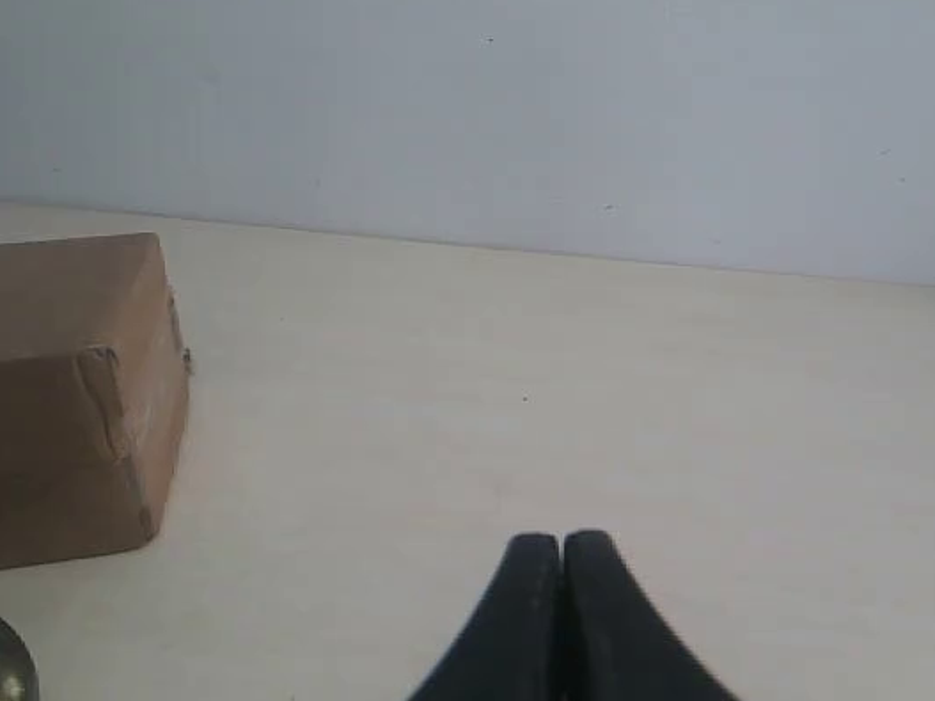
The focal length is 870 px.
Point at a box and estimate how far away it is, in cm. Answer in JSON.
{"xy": [71, 398], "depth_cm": 36.0}
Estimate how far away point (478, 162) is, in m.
0.684
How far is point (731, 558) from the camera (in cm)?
40.2
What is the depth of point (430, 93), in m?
0.665
